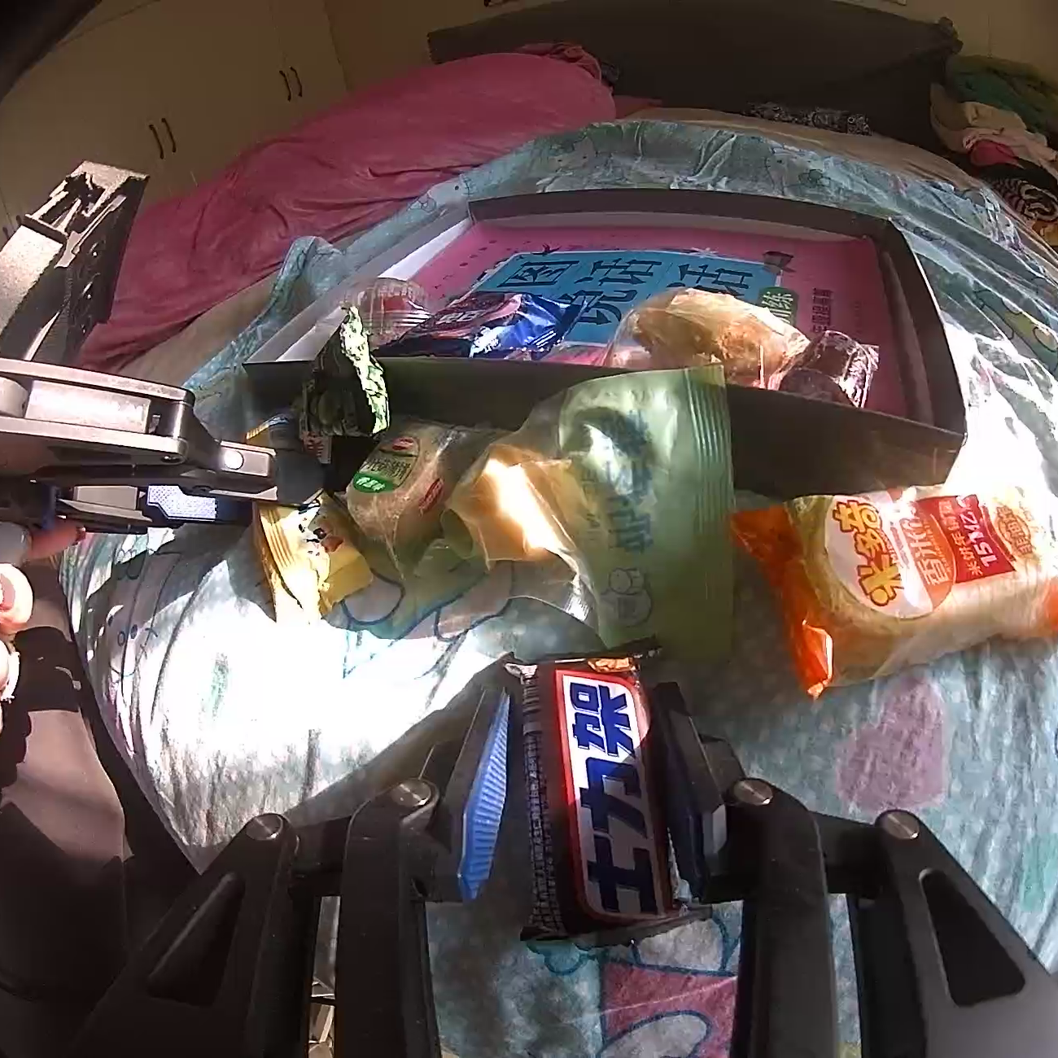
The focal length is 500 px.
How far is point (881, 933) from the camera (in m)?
0.048
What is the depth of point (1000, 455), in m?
0.139
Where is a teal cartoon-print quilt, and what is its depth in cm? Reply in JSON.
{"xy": [998, 729], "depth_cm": 9.1}
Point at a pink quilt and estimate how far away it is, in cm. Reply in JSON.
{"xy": [221, 225], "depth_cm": 41.9}
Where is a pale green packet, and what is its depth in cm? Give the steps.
Pixel: (614, 479)
Edge pixels: (464, 526), (732, 510)
Apparent span = √((732 - 464)² + (526 - 510)²) = 268 px
True span ≈ 7.1 cm
Depth = focal length · true span / apparent span = 500 · 7.1 / 268 = 13.2 cm
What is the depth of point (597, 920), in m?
0.080
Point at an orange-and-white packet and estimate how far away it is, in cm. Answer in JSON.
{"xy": [885, 582], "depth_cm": 9.7}
